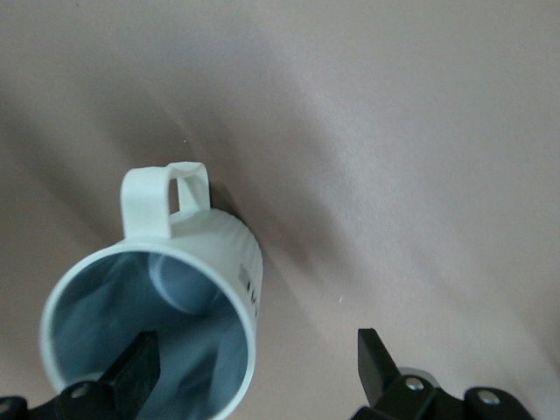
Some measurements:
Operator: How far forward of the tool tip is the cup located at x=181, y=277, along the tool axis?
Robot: 4.1 centimeters
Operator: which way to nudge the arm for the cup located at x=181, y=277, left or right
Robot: Left
